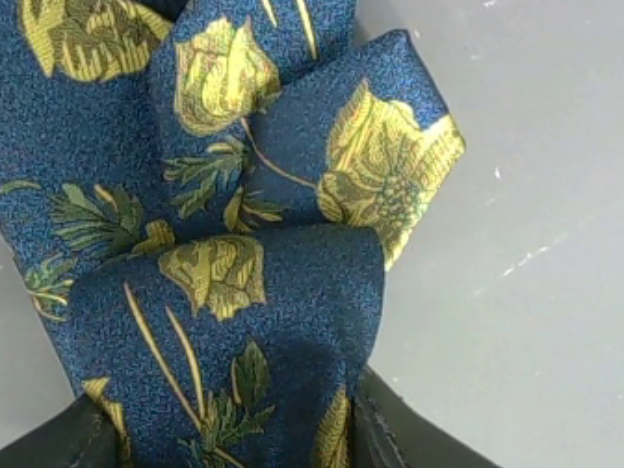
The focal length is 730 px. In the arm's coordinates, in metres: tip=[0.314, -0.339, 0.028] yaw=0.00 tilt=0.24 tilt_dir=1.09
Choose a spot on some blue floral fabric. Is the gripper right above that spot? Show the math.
Blue floral fabric: at (208, 181)
Spot straight below the gripper: (240, 367)
Error right in the picture ≈ -0.004 m
Error up in the picture ≈ 0.044 m
Picture right, in the arm's axes = (cos(yaw), sin(yaw)) = (cos(0.00), sin(0.00)) = (1.000, 0.000)
Picture up, in the arm's axes = (-sin(yaw), cos(yaw)) = (0.000, 1.000)
Move = error right * picture right + error up * picture up = -0.004 * (1.000, 0.000) + 0.044 * (0.000, 1.000) = (-0.004, 0.044) m
Target = tip + move = (0.314, -0.339) + (-0.004, 0.044) = (0.310, -0.295) m
Length of the move = sqrt((-0.004)^2 + 0.044^2) = 0.044 m
Lined up (within 0.02 m)? 0.044 >= 0.02, so no
